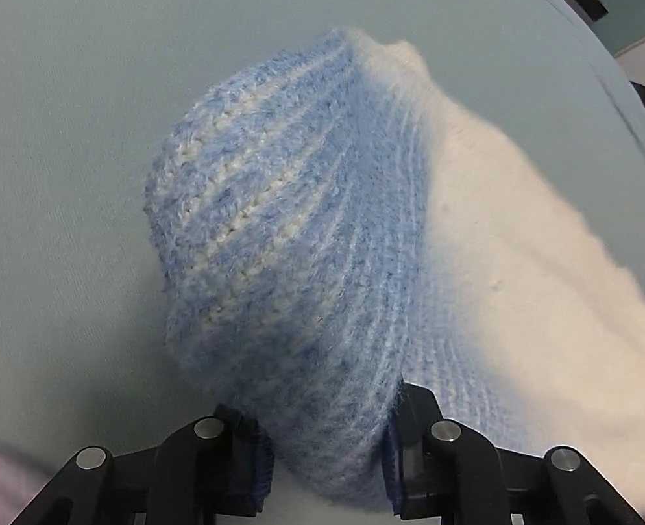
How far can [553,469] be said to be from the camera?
6.2 cm

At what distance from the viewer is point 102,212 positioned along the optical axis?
0.183 m

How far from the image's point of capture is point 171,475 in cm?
6.4

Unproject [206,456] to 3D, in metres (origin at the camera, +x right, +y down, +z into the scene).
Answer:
(-0.024, 0.040, 0.074)

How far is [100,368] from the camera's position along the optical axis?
6.65 inches

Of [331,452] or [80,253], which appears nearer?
[331,452]

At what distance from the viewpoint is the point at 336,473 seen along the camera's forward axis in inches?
3.47

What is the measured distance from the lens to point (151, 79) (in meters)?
0.204

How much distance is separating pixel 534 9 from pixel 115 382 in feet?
2.350

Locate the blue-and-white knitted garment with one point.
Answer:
(324,251)

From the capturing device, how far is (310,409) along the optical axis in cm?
8.4

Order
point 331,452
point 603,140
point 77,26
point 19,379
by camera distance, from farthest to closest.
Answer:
point 603,140
point 77,26
point 19,379
point 331,452

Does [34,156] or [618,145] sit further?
[618,145]

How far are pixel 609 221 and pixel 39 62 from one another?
23.98 inches

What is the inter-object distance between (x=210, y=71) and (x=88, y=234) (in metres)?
0.123

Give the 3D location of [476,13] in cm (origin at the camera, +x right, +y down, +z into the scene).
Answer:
(17.8, -28.5, 37.4)

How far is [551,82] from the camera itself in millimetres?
431

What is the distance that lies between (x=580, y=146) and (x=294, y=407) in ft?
1.690
